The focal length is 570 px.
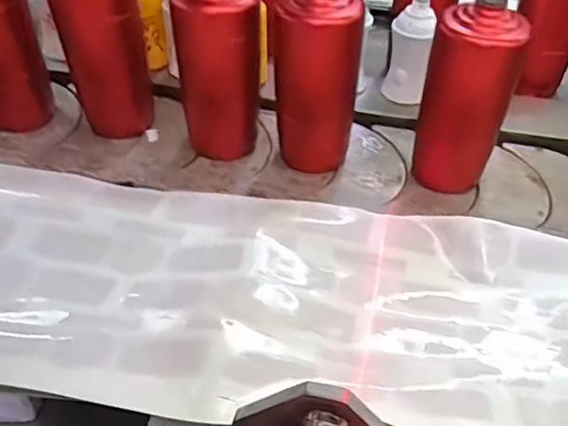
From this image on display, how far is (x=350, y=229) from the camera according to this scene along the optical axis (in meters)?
0.495

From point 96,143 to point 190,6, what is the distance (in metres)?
0.204

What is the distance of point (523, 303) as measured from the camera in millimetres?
445

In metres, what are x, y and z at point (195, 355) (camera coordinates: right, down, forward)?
(-0.060, 0.098, 0.385)

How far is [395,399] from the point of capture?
1.214 ft

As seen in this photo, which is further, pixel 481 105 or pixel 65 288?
pixel 481 105

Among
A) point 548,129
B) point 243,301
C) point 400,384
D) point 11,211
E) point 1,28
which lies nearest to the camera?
point 400,384

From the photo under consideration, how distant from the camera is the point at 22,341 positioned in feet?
1.343

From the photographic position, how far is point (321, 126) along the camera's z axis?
0.599 m

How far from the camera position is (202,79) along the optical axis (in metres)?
0.585

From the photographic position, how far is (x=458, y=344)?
1.338 feet

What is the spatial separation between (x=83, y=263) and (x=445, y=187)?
366 mm

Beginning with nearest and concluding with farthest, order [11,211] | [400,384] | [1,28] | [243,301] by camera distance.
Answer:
1. [400,384]
2. [243,301]
3. [11,211]
4. [1,28]

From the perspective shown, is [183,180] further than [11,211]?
Yes

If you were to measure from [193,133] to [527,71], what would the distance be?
43.4 cm

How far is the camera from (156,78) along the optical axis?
0.761m

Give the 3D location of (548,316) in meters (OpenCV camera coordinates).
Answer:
(0.207, 0.081, 0.432)

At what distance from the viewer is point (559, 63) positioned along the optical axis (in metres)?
0.735

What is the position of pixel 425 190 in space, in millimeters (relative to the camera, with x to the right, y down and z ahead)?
(151, -23, 608)

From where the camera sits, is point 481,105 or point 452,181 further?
point 452,181

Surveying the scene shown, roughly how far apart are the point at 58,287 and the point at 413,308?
0.278 meters

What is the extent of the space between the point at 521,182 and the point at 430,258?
207 mm

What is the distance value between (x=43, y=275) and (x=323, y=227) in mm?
232
